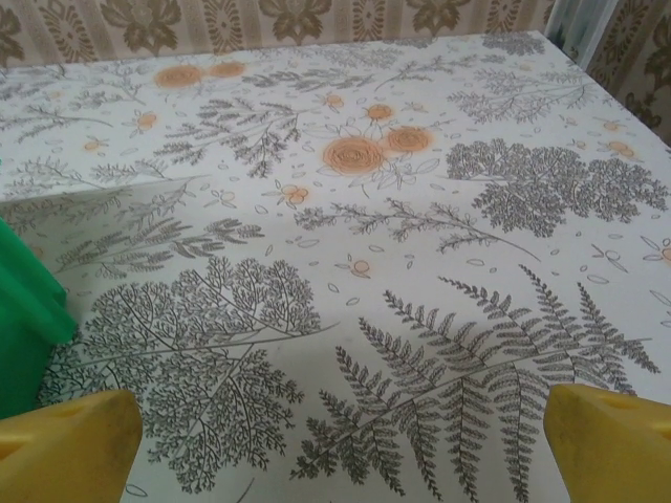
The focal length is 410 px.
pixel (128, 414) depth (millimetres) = 89
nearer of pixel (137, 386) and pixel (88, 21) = pixel (137, 386)
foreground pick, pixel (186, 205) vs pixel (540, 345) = pixel (540, 345)
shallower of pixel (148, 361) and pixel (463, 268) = pixel (148, 361)
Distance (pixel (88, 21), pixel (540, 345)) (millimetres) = 449
